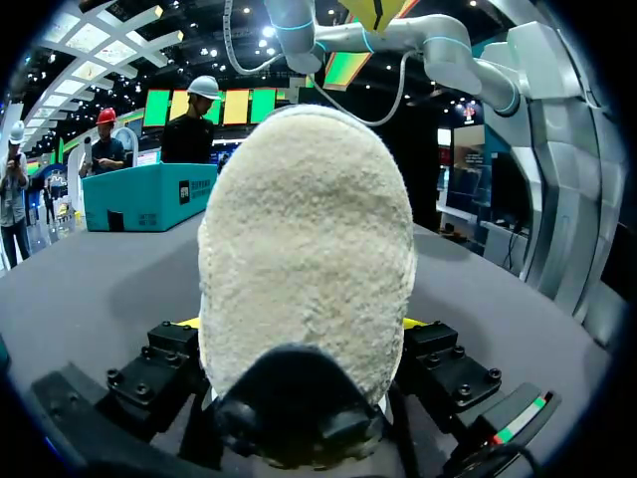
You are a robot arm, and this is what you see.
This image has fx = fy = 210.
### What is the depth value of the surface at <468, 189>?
approx. 3.29 m

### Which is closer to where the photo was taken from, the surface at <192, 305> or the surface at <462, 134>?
the surface at <192, 305>

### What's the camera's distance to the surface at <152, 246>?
approx. 0.28 m

